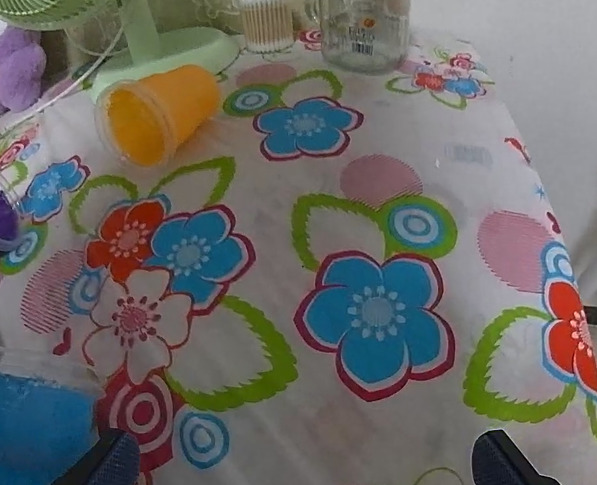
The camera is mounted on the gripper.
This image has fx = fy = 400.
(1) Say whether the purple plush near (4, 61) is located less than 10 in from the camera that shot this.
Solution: No.
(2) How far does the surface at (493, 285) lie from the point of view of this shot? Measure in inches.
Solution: 8.1 in.
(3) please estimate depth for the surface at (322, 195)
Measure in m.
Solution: 0.257 m.
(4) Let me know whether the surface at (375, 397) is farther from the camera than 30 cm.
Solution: No.
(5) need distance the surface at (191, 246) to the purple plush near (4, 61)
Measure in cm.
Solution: 44.0 cm.
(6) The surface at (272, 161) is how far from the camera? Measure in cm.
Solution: 28.5 cm.
